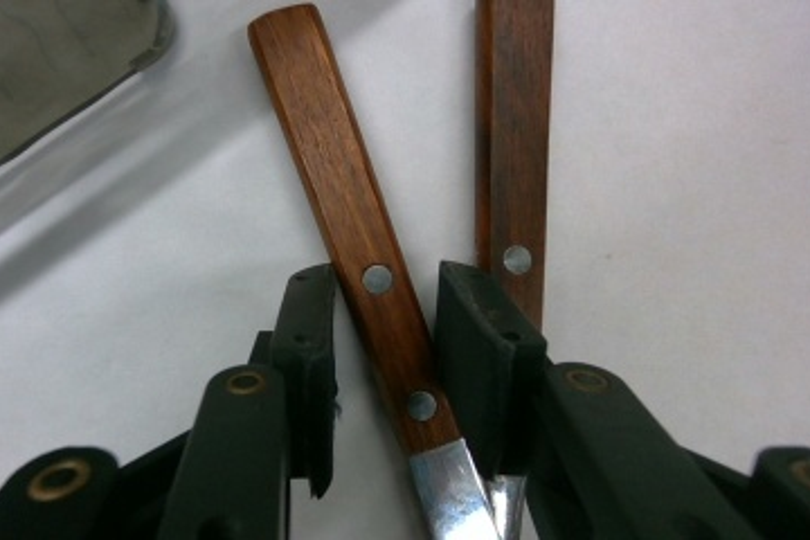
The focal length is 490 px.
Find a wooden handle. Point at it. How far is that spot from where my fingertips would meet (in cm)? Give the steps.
Where the fingertips would meet: pixel (390, 298), depth ≈ 11.2 cm
Wooden handle: pixel (289, 34), depth ≈ 9.0 cm
Ahead = object depth - fingertip depth = 9.0 - 11.2 = -2.2 cm
Right of the fingertips ≈ -2.1 cm
Down from the fingertips ≈ -5.0 cm
Distance = √(ahead² + right² + down²) = √((-2.2)² + (-2.1)² + (-5.0)²) = 5.9 cm
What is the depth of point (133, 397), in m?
0.109
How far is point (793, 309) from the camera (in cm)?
11.3
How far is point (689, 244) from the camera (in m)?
0.113
